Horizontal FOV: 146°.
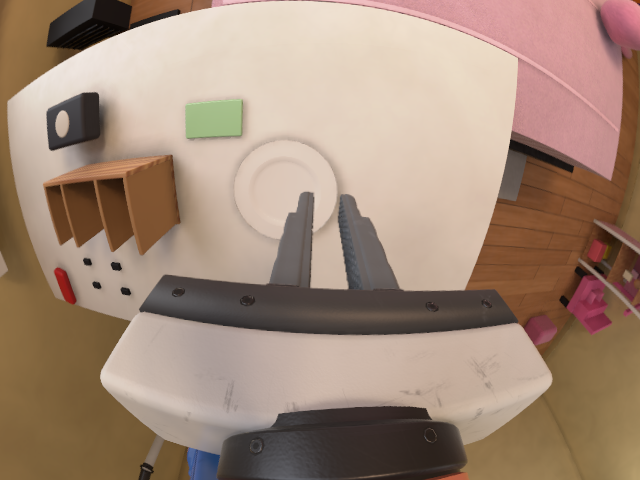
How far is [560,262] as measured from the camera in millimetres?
1417

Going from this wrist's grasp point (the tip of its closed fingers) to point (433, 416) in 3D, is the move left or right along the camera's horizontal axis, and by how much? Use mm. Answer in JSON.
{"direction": "right", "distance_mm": 20}

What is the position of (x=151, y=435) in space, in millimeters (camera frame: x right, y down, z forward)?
(-1199, 1391, 1109)

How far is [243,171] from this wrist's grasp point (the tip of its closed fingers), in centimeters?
22.7

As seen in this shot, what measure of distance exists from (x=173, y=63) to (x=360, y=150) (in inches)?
13.71

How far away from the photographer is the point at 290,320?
6.7cm

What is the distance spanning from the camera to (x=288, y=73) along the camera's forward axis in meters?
0.32

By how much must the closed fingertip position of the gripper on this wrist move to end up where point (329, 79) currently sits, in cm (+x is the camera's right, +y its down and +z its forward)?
(0.9, -21.1, 11.5)

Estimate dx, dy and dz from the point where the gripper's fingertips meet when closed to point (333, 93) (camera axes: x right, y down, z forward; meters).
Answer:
(0.015, -0.192, 0.125)

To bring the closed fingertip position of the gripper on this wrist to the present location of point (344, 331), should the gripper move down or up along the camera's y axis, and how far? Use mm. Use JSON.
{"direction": "down", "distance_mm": 52}

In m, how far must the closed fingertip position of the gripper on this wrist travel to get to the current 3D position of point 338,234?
0.24

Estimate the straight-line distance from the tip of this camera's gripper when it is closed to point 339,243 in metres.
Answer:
0.25

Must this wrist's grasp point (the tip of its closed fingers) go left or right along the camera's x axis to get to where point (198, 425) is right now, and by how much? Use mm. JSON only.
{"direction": "left", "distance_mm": 33}

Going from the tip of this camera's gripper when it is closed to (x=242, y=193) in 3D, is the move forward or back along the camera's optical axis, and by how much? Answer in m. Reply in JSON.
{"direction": "forward", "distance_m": 0.187}

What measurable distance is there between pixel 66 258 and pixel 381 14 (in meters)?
0.93

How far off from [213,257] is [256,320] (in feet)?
1.43

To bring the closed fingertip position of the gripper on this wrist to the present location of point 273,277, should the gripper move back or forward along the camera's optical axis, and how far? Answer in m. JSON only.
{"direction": "back", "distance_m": 0.106}

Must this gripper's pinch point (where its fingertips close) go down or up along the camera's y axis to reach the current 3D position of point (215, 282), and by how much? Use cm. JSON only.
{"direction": "down", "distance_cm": 4.2}

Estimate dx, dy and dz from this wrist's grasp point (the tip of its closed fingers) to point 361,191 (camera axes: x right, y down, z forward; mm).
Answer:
(63, -52, 198)

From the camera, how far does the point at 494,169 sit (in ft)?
1.25
